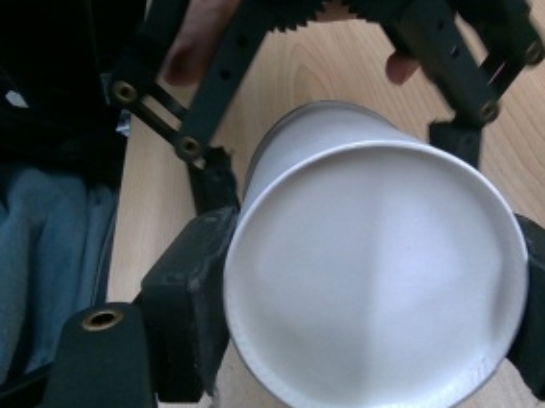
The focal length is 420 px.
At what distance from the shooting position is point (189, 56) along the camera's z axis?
5.02 inches

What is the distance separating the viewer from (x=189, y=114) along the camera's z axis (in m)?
0.12

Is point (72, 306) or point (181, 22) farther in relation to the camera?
point (72, 306)

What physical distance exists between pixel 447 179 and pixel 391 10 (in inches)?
2.52

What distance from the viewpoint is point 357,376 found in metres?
0.08

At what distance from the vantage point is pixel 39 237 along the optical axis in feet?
0.76

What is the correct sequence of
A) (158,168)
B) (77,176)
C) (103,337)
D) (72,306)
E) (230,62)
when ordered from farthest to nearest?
(77,176)
(158,168)
(72,306)
(230,62)
(103,337)

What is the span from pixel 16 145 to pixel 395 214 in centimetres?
27.6

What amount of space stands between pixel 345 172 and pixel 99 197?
26.1cm

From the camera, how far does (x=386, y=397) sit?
7.9 centimetres

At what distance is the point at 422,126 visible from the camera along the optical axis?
0.808 ft

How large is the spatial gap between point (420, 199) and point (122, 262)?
0.19 meters

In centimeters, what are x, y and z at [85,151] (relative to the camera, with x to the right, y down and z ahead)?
(-12.7, -3.6, 30.5)

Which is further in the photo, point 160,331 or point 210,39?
point 210,39

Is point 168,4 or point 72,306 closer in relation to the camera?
point 168,4

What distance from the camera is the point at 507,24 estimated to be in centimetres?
12.8

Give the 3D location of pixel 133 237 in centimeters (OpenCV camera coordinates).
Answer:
(-7.5, 1.9, 24.0)

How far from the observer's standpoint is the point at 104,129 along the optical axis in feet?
1.05

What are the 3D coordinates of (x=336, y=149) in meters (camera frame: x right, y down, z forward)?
(0.011, -0.010, 0.072)

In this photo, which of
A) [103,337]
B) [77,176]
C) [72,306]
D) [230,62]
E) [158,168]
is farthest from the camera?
[77,176]

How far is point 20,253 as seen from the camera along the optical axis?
0.667ft

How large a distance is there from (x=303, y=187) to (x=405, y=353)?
0.125 ft

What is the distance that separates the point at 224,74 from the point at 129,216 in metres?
0.15
